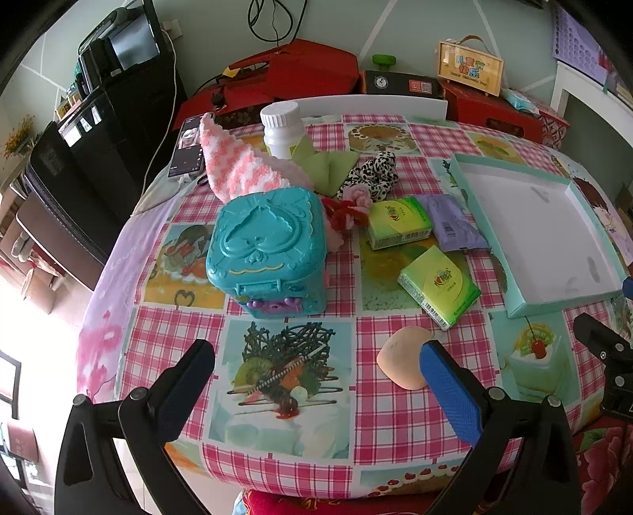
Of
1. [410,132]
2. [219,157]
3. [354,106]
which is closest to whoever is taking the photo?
[219,157]

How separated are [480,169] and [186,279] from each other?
422 mm

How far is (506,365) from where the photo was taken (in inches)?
6.01

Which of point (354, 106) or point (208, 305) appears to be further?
point (354, 106)

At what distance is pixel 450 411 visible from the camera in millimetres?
71

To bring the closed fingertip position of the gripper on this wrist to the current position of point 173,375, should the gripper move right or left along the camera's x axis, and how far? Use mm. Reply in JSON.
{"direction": "left", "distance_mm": 51}

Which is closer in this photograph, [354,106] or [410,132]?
[410,132]

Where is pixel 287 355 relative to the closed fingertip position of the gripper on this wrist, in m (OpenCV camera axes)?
(-0.023, 0.034, 0.064)

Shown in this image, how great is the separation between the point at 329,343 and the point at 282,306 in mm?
52

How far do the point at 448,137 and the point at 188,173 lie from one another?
0.475 meters

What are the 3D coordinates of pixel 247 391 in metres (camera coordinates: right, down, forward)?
(-0.056, 0.098, 0.178)

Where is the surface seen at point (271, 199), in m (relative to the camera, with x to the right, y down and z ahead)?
(-0.032, -0.054, 0.171)

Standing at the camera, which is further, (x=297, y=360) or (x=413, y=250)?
(x=413, y=250)

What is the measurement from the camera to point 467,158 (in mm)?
269

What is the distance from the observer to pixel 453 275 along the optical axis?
0.605 ft

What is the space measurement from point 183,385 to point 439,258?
20.6 cm

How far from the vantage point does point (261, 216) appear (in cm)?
16.0

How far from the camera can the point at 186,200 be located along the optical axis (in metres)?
0.325

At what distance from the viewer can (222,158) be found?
19.5cm

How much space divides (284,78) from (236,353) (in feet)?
1.788

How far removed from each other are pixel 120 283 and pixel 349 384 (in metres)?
0.315

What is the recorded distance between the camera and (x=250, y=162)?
19.1cm

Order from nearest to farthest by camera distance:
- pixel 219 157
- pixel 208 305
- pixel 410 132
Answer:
pixel 219 157, pixel 208 305, pixel 410 132

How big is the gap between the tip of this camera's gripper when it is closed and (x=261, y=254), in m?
0.057

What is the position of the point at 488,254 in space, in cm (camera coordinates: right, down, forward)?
(18.5, -2.0, 21.3)

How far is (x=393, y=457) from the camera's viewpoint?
132 mm

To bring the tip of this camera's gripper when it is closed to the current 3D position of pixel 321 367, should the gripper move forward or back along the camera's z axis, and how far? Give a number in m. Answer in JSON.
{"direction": "forward", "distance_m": 0.054}
